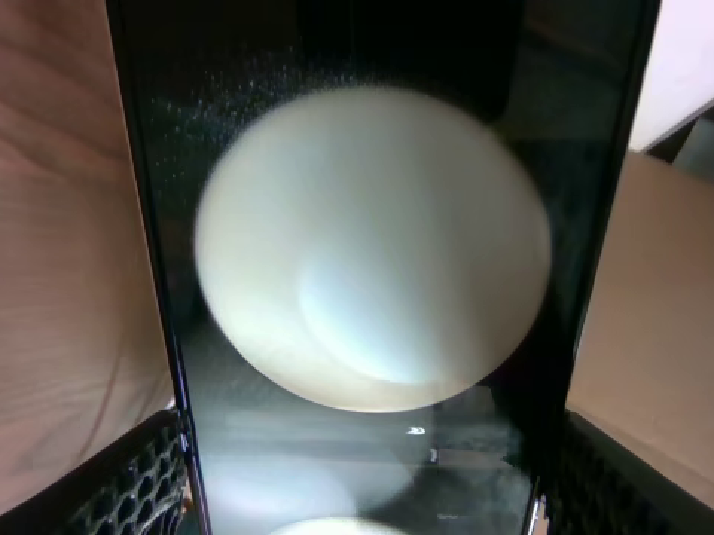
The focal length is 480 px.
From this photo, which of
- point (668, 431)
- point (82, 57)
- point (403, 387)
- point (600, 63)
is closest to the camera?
point (600, 63)

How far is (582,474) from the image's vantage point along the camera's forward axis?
0.259 feet

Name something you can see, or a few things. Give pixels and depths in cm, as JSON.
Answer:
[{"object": "phone", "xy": [381, 268], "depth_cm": 7.6}]

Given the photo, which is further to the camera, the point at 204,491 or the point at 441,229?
the point at 204,491

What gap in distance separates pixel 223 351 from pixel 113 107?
229 mm

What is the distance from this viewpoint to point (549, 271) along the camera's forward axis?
0.076 m

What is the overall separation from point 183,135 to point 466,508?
0.288 feet

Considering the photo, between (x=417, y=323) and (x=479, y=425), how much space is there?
0.026 meters

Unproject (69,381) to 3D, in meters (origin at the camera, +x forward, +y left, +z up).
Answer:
(0.344, 0.203, -0.080)

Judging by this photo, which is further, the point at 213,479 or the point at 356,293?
the point at 213,479

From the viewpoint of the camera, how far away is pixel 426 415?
0.088 m

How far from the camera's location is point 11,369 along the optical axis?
29.0 centimetres

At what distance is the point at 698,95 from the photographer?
0.540 metres

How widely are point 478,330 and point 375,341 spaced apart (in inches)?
0.68

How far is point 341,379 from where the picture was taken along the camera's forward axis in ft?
0.277

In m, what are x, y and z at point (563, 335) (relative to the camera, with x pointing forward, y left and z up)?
(0.081, -0.035, -0.011)

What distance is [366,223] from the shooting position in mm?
73

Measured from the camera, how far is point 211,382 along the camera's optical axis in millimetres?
88
